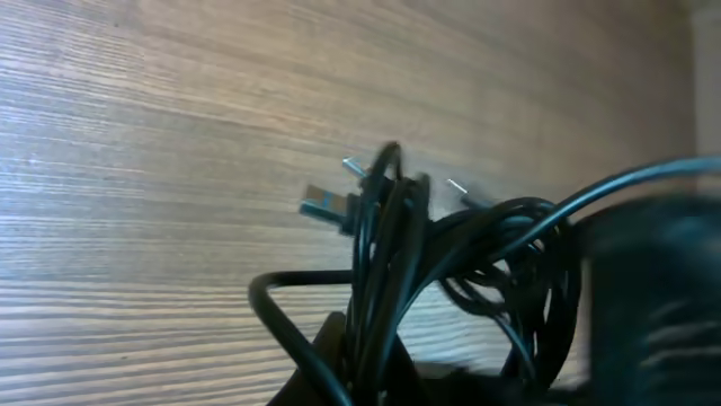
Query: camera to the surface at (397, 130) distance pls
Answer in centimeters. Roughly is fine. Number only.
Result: 35
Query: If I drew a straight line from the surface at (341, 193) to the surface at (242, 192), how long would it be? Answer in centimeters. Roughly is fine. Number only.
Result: 8
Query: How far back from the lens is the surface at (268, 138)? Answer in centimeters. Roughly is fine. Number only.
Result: 29
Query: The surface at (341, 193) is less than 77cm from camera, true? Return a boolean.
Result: True
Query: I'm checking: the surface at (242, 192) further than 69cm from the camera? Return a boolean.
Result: False
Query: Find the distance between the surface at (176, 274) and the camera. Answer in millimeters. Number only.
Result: 255
